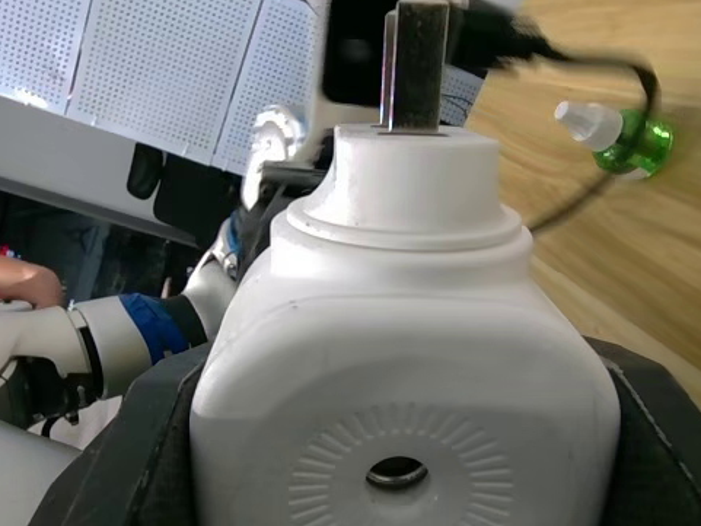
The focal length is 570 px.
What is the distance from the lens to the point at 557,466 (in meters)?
0.072

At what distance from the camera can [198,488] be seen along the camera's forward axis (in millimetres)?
73

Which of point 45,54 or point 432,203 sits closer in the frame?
point 432,203

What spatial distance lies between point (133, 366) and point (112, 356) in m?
0.014

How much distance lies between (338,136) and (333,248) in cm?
1.6

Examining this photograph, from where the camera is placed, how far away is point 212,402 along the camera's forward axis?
6.9 cm

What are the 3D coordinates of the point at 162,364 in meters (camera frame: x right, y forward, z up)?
(-0.029, 0.085, -0.016)

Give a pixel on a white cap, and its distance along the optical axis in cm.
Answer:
(583,121), 38.1 cm

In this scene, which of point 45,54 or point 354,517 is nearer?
point 354,517

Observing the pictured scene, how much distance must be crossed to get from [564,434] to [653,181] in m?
0.380

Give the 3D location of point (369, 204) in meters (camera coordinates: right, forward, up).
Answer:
(0.002, 0.072, 0.007)

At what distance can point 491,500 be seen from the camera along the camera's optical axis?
0.075 metres

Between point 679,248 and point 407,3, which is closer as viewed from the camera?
point 407,3

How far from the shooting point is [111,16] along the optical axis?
132.5cm

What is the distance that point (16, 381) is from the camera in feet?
0.977

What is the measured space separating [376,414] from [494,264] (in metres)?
0.024

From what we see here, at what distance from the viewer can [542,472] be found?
72 millimetres

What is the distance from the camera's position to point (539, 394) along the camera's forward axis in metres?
0.069
